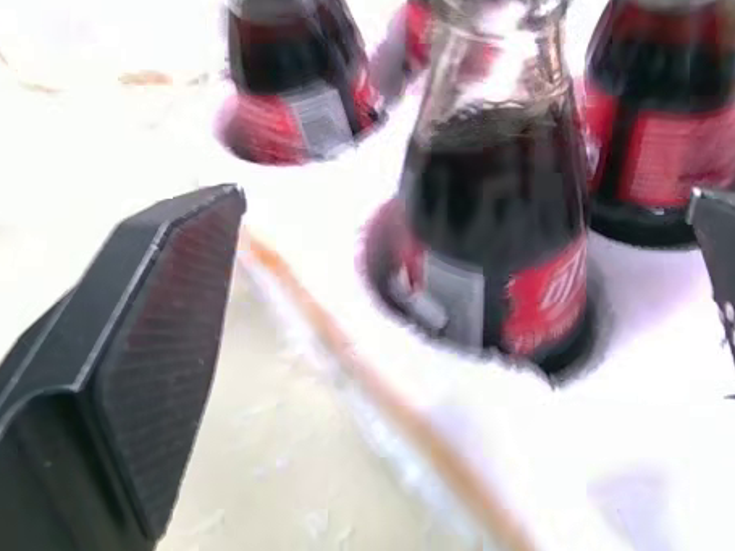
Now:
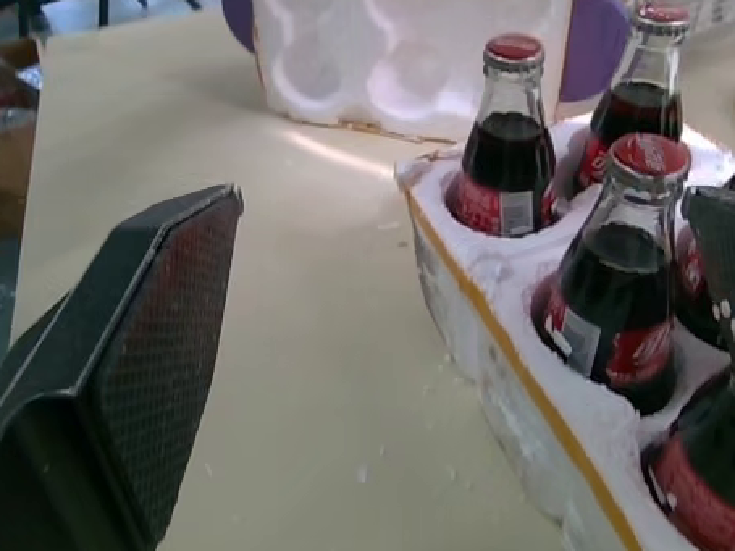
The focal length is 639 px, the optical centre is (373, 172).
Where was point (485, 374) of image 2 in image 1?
[333, 376]
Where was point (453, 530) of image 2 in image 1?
out of view
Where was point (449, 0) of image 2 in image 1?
out of view
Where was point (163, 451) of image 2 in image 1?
on the gripper
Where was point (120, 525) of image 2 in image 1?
on the gripper
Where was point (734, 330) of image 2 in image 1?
on the gripper
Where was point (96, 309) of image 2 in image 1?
on the gripper
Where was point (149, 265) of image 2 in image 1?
on the gripper
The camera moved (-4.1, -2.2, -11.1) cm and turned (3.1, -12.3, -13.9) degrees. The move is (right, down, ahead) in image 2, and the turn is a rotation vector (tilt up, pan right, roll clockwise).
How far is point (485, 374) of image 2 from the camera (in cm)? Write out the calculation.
Match in image 1: (333, 376)
Lens distortion: small
Corrected for the turn = (333, 376) rotated by (-3.1, 12.3, 13.9) degrees = (417, 416)
Disparity in x = 417 - 485 = -68 px
Pixels from centre = 417 - 373 = 44 px
Depth = (focal length * move right - pixels from centre * move ahead) / disparity = (639 * (-4.1) - 44 * (-11.1)) / (-68) = (-2619.9 - (-488.4)) / (-68) = -2131.5 / (-68) = 31.3 cm
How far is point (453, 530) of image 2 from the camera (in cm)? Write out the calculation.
Match in image 1: out of view, so can't triangulate
Estimated depth ~ 30.1 cm
